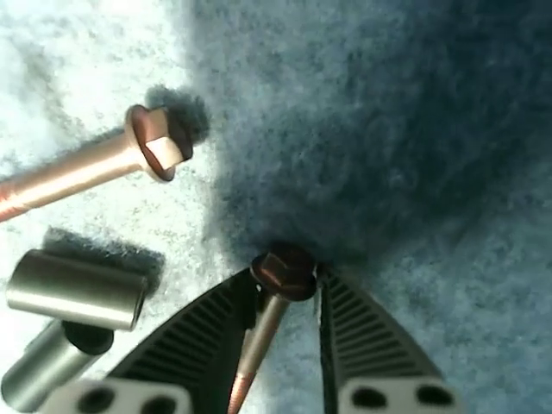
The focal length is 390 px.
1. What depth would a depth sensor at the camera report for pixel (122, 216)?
roughly 11.4 cm
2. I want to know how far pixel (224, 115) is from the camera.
roughly 10.3 cm
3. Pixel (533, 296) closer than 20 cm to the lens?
yes
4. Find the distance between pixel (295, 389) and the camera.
roughly 15.0 cm
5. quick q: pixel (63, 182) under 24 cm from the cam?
yes
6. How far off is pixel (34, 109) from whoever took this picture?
roughly 9.9 cm
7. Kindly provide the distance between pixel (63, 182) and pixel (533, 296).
roughly 15.4 cm
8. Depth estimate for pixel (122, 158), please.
roughly 9.5 cm
